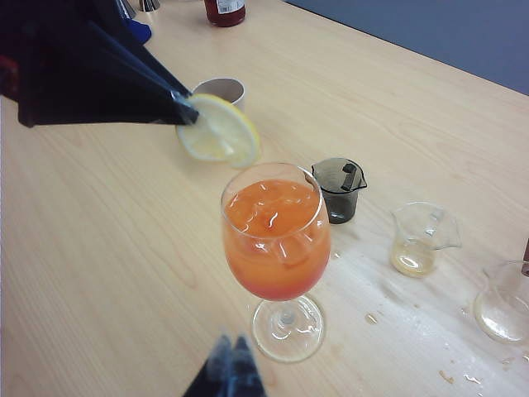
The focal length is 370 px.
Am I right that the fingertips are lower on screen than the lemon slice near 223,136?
yes
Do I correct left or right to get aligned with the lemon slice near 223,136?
left
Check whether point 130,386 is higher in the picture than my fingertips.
no
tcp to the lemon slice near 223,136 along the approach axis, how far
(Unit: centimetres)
approx. 13.8 cm
